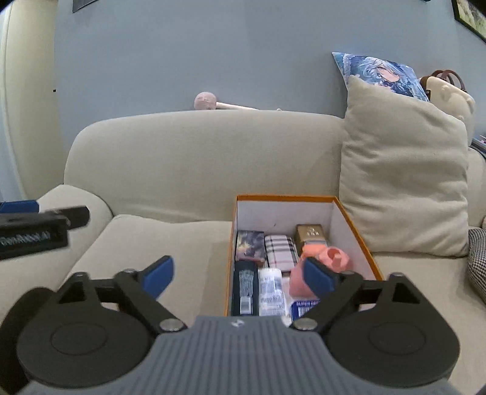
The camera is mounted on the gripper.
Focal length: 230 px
Along the viewing direction, how far away is the dark tube located at (245, 287)?
Options: 11 centimetres | 16 centimetres | 36 centimetres | 24 centimetres
=> 36 centimetres
how far away is the dark printed box located at (250, 245) from the camera in this shot
Options: 47 centimetres | 80 centimetres | 28 centimetres | 136 centimetres
=> 47 centimetres
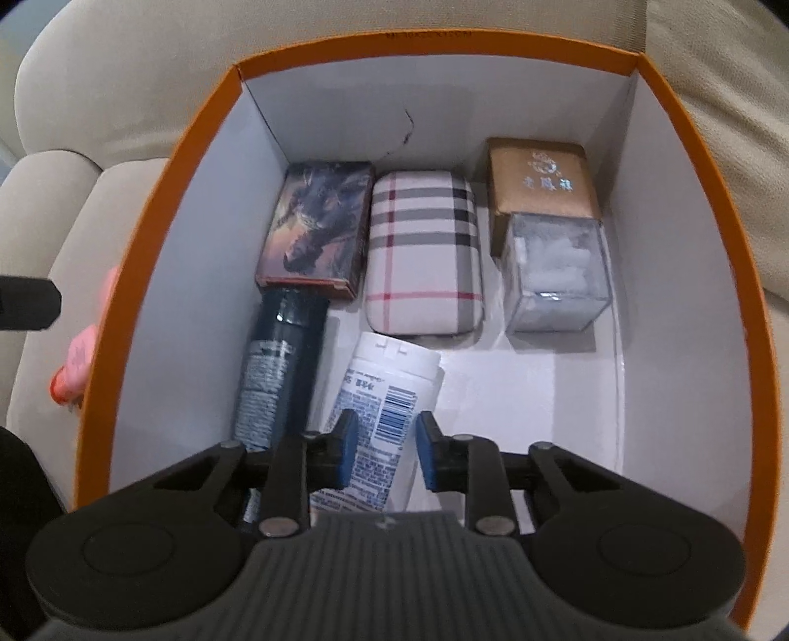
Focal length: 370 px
Along the viewing direction, how far away is the plaid case located at (424, 247)?
Options: 20 centimetres | 41 centimetres
=> 20 centimetres
how far away is the white bottle located at (390, 395) from the camera in this shot
Options: 8 centimetres | 15 centimetres
=> 15 centimetres
